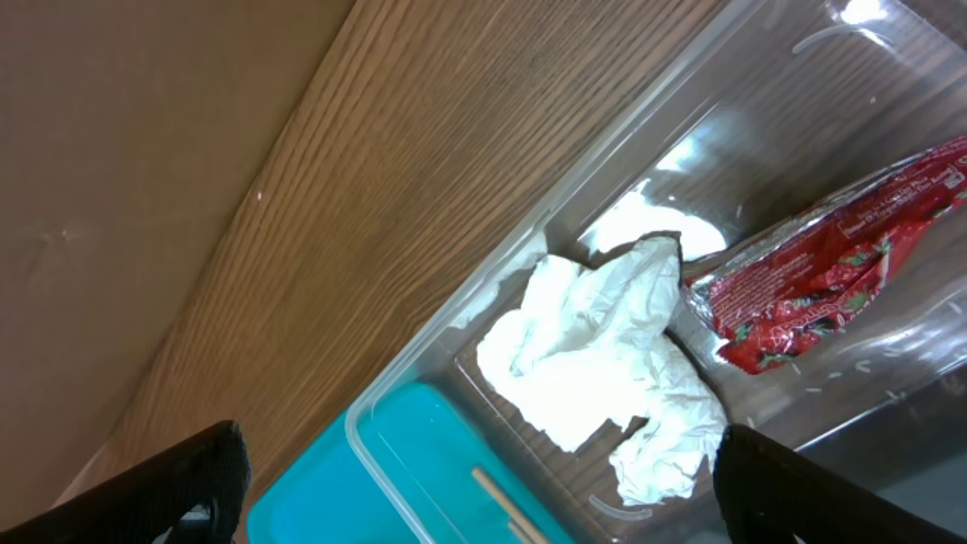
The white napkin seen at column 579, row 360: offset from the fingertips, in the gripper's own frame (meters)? 0.052 right, 0.081 down, 0.145 forward
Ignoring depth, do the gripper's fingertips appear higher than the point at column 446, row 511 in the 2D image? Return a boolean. true
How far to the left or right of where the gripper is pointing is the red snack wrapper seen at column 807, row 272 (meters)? 0.142 right
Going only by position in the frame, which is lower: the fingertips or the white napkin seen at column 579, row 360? the fingertips
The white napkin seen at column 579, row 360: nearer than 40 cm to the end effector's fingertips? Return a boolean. true
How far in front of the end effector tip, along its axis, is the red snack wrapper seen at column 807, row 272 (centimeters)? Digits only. 12.1
